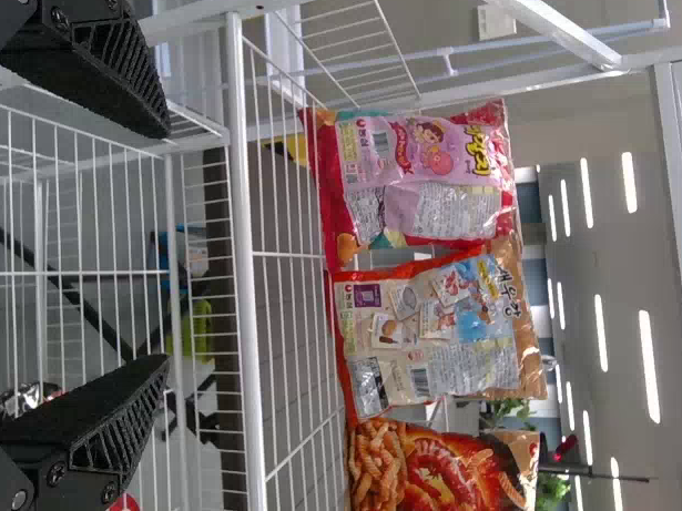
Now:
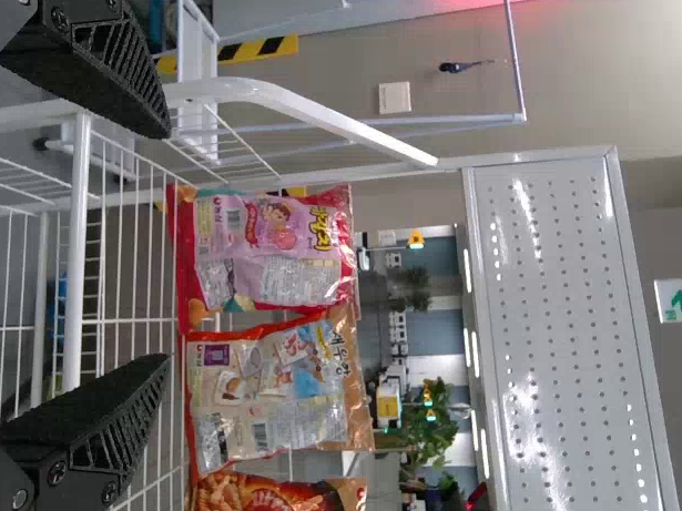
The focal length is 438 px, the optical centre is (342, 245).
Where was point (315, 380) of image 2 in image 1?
[482, 322]
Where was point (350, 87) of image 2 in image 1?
[445, 12]
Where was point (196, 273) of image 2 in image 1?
[346, 204]
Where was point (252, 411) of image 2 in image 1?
[411, 356]
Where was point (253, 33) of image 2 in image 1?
out of view
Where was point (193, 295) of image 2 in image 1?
[343, 229]
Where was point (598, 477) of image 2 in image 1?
out of view
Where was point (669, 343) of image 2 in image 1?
out of view
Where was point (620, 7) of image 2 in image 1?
out of view
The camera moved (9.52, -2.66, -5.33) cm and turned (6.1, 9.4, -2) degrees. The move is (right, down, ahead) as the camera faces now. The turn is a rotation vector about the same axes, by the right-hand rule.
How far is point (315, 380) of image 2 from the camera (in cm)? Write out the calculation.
Same point in image 1: (482, 322)
Lens distortion: small
With the camera's turn undone = (482, 322) rotated by (-6.1, -9.4, 2) degrees = (405, 371)
Parallax in x = 405 − 315 = 90 px
Pixels from centre = 405 − 342 = 63 px
Depth = (focal length × move right − pixels from centre × move ahead) / parallax = (438 × 9.52 − 63 × (-5.33)) / 90 = (4169.76 − (-335.79)) / 90 = 4505.55 / 90 = 50.1 cm
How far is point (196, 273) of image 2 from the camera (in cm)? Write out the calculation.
Same point in image 1: (346, 204)
Lens distortion: small
With the camera's turn undone = (346, 204) rotated by (-6.1, -9.4, 2) degrees = (274, 250)
Parallax in x = 274 − 196 = 78 px
Pixels from centre = 274 − 342 = -68 px
Depth = (focal length × move right − pixels from centre × move ahead) / parallax = (438 × 9.52 − (-68) × (-5.33)) / 78 = (4169.76 − 362.44) / 78 = 3807.32 / 78 = 48.8 cm
